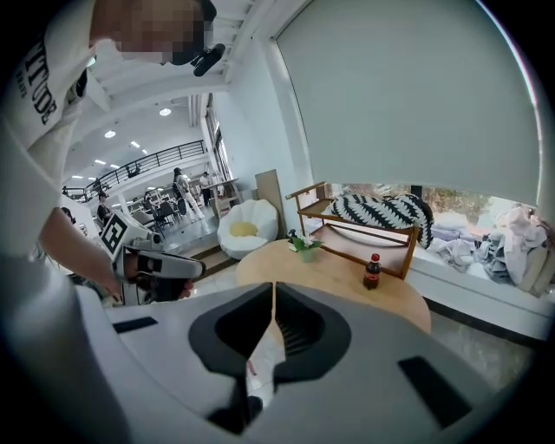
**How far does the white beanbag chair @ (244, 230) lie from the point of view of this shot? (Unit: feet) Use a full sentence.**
Along the camera's viewing axis, the white beanbag chair @ (244, 230) is 5.7 feet out.

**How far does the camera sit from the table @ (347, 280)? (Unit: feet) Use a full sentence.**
The table @ (347, 280) sits 1.7 feet from the camera.

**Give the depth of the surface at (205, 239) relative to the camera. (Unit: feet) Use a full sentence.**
Along the camera's viewing axis, the surface at (205, 239) is 6.6 feet out.

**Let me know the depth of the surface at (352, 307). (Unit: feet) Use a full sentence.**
The surface at (352, 307) is at a depth of 0.2 feet.

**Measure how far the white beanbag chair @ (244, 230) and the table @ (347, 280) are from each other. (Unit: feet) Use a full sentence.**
distance from the white beanbag chair @ (244, 230) to the table @ (347, 280) is roughly 4.7 feet

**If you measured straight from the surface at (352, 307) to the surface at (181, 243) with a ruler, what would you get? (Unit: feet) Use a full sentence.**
Measured point to point, the surface at (352, 307) and the surface at (181, 243) are 8.5 feet apart.

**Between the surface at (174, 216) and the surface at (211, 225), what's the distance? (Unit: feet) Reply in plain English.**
Straight-line distance, the surface at (174, 216) to the surface at (211, 225): 8.4 feet.

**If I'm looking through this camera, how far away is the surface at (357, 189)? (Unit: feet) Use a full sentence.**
Looking through the camera, the surface at (357, 189) is about 3.6 feet away.

